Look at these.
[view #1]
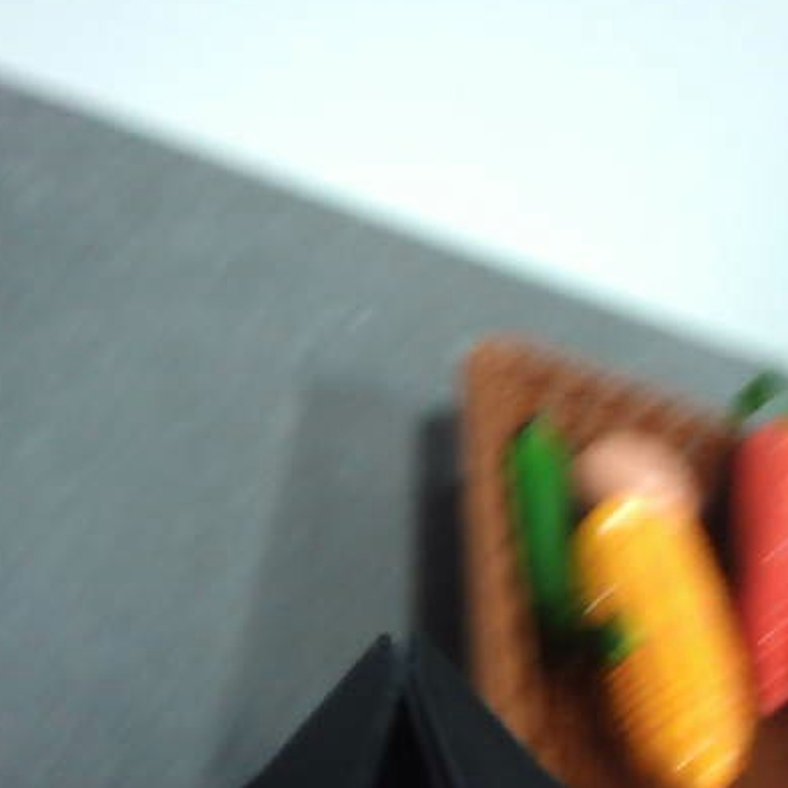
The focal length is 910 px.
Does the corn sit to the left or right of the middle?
right
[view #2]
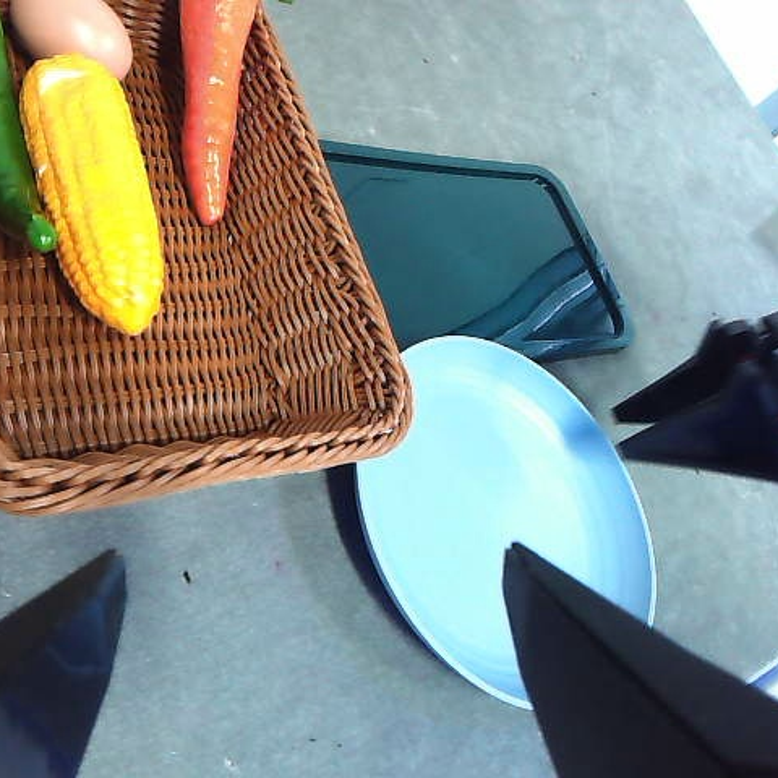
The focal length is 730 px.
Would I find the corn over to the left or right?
left
